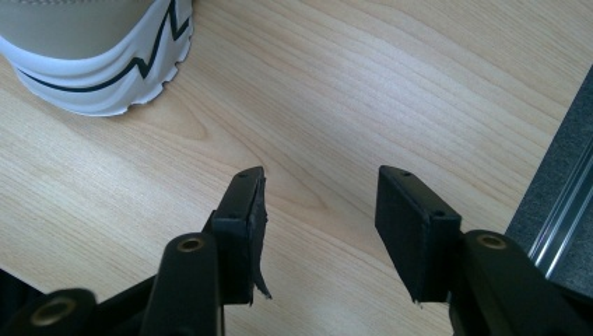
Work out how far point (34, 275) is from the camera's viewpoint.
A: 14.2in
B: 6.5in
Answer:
B: 6.5in
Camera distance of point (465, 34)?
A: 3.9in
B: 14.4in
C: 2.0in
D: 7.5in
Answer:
D: 7.5in
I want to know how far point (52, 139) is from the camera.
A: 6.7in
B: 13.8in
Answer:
A: 6.7in
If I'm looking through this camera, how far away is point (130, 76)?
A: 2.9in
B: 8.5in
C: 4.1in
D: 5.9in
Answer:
D: 5.9in
